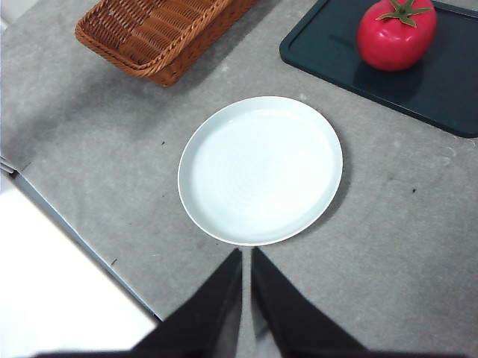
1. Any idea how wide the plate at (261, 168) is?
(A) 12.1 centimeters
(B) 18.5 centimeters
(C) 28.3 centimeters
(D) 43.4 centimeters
(B) 18.5 centimeters
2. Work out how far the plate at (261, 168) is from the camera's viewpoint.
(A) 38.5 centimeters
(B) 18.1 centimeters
(A) 38.5 centimeters
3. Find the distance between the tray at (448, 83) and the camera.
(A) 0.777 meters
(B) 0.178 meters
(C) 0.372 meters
(C) 0.372 meters
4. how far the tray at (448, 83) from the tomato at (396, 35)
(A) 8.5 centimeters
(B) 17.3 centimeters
(A) 8.5 centimeters
